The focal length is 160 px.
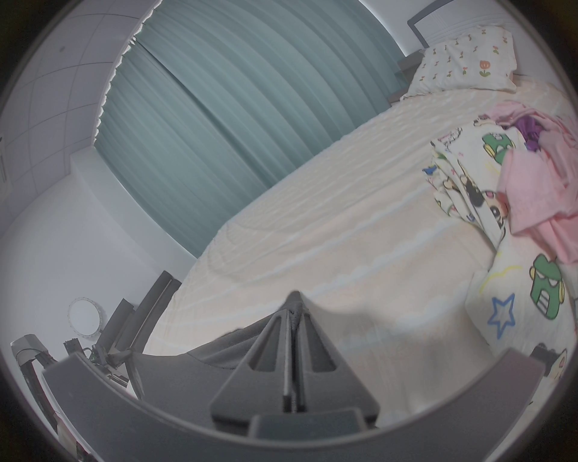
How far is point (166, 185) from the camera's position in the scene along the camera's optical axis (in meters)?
1.522

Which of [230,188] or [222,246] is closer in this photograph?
[222,246]

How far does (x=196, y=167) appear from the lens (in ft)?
4.518

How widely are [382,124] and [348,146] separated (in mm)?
190

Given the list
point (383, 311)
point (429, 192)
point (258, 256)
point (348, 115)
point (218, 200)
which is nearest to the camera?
point (383, 311)

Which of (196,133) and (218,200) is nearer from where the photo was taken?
(196,133)

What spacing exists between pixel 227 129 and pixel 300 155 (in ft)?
2.211

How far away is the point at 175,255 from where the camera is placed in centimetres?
200.8

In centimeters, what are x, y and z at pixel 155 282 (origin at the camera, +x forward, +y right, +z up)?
(163.0, -177.6, -68.1)

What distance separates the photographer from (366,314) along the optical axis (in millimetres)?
134

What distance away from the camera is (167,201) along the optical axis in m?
1.656

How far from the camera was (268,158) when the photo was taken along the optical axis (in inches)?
49.54

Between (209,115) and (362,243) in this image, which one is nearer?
(362,243)

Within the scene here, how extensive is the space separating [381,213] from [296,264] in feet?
0.524

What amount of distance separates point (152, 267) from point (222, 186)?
5.164 feet

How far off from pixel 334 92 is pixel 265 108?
0.543 metres

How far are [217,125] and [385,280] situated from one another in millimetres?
1545

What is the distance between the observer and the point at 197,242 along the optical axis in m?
2.090

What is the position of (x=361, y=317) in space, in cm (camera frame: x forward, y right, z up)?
(13.5, 7.2, -8.6)

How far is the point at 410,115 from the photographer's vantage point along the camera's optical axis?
398mm

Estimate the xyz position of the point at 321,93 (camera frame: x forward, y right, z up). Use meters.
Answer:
(0.916, 0.245, 1.023)

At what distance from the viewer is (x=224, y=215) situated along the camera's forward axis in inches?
66.53

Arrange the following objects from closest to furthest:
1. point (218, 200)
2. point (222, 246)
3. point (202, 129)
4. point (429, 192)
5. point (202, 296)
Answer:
point (429, 192) < point (202, 296) < point (222, 246) < point (202, 129) < point (218, 200)
